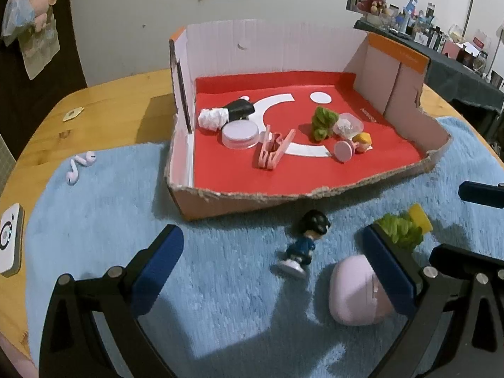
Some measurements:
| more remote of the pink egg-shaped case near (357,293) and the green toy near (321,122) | The green toy |
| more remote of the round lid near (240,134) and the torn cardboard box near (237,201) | The round lid |
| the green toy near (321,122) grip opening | 25 mm |
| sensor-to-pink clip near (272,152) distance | 194 mm |
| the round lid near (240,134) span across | 40 mm |
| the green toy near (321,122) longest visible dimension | 39 mm |
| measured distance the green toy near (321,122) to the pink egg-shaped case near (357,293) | 173 mm |
